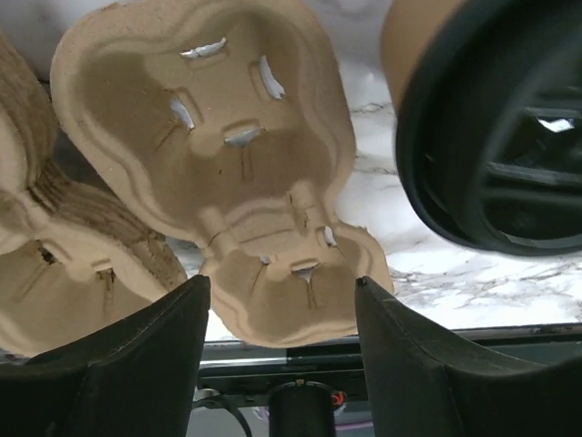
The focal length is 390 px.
Q1. Depth of point <181, 371> from the viewer?
A1. Approximately 10.6 cm.

Q2. How far is point <268, 360> from where the picture was taken?
A2. Approximately 36.3 cm.

Q3. Farther one, point <578, 235> or point <305, 122>?
A3. Point <305, 122>.

Q4. whether point <308, 305> is farther from the viewer than point <526, 216>
A4. Yes.

Q5. From point <93, 23>, how far is point <526, 216>?
A5. Approximately 14.2 cm.

Q6. How far is point <308, 305> away from point <305, 122>?
A6. Approximately 14.1 cm.

Q7. what depth is point <93, 23> at
A7. Approximately 12.5 cm.

Q8. What is the true 3D distance from point <268, 360> to point <181, 371>?
A8. Approximately 27.3 cm.

